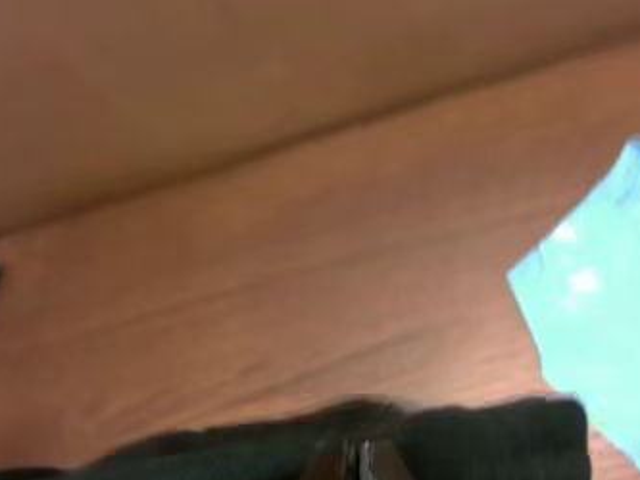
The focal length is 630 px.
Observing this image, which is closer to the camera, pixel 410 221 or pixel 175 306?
pixel 410 221

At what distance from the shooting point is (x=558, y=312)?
543 mm

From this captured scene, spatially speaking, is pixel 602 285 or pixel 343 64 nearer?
pixel 602 285

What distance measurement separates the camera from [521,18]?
603 millimetres

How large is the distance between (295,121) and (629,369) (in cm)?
42.3

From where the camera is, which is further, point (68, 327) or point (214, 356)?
point (68, 327)

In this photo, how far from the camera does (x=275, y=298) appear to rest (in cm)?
65.7

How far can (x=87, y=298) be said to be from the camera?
74.9cm

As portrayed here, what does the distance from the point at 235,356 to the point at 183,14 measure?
13.01 inches

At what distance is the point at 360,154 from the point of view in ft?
2.295

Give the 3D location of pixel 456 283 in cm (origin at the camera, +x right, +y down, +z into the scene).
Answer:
(13.1, 4.1, 59.1)

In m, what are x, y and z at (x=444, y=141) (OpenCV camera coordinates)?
(0.136, -0.107, 0.668)

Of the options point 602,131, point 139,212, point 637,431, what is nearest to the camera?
point 637,431

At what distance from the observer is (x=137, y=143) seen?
27.62 inches

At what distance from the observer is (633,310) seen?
520 millimetres

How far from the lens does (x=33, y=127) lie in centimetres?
65.3

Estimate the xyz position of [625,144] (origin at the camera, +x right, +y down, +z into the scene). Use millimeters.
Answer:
(298, -93, 591)

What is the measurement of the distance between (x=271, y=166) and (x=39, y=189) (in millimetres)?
278

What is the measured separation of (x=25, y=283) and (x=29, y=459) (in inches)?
8.80

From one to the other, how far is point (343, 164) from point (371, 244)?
0.364 ft

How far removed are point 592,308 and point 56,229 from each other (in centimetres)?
64.9

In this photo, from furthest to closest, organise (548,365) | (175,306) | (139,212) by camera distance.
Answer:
(139,212) → (175,306) → (548,365)

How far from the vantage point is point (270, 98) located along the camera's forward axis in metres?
0.663
